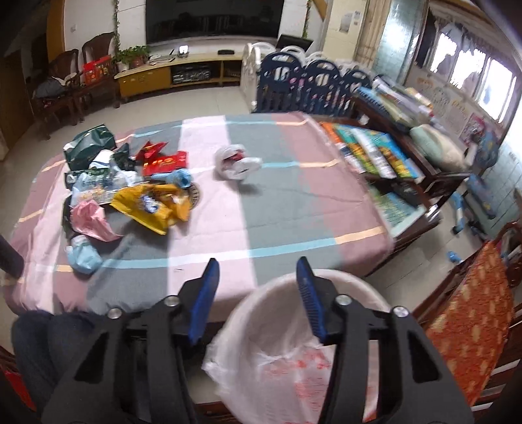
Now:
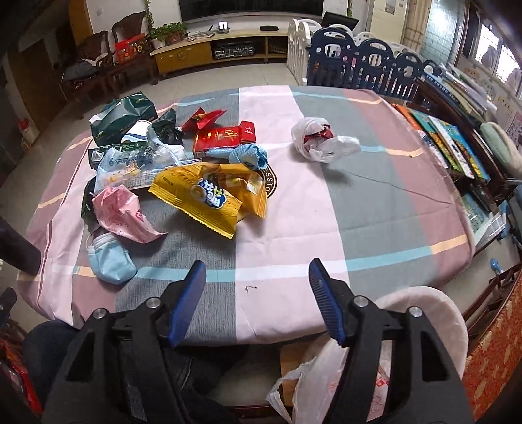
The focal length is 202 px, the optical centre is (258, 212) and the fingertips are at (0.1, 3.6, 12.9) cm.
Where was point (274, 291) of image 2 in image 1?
[193, 271]
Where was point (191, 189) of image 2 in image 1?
[137, 202]
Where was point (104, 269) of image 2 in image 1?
[79, 261]
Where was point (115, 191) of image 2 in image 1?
[87, 204]
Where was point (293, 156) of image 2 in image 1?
[215, 176]
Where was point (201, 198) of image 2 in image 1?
[142, 207]
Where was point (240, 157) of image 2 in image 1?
[172, 179]
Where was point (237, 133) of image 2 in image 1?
[174, 161]
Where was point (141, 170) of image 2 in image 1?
[104, 190]
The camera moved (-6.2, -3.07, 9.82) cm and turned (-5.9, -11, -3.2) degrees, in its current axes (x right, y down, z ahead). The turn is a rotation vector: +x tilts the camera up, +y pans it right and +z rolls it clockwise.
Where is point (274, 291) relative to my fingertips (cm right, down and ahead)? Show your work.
In image 1: (193, 271)
Lens distortion: small
Without the rotation = (193, 271) rotated by (5.9, 11, 3.2) degrees = (232, 245)
Disparity in y = 245 − 291 = -46 px
Pixels from centre = 245 − 212 = 33 px
Depth = (focal length × move down − pixels from centre × move ahead) ÷ disparity = (202 × (-3.07) − 33 × 9.82) ÷ (-46) = (-620.14 − 324.06) ÷ (-46) = -944.2 ÷ (-46) = 20.5 cm
Right of the camera ≈ 1.7 cm
Down from the camera ≈ 8.5 cm
Offset = (right, down, depth) − fingertips = (1.7, 8.5, 20.5) − (0.1, 3.6, 12.9) = (1.6, 4.9, 7.6) cm
Between the fingers? no
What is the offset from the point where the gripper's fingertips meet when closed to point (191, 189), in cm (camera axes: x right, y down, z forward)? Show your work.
In image 1: (137, 202)
Lens distortion: too large to triangulate
Depth ≈ 19.7 cm
Right of the camera ≈ -6.9 cm
Down from the camera ≈ -2.3 cm
Offset = (right, down, depth) − fingertips = (-6.9, -2.3, 19.7) − (0.1, 3.6, 12.9) = (-7.0, -5.9, 6.8) cm
Between the fingers? no
